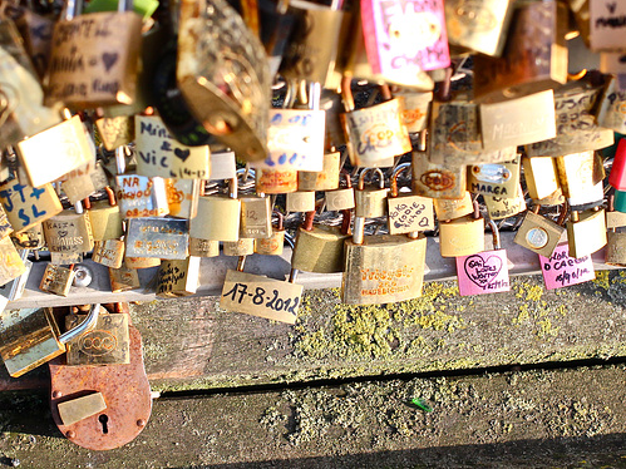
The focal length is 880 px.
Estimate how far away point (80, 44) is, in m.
0.339
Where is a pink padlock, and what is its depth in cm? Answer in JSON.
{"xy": [404, 30], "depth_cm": 35.1}
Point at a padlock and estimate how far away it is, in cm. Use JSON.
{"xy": [222, 67], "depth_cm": 30.9}
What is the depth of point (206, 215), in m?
0.489
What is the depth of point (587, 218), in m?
0.545
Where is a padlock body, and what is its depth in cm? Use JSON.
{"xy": [383, 270], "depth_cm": 51.6}
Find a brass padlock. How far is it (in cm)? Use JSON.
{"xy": [33, 337], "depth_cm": 58.7}
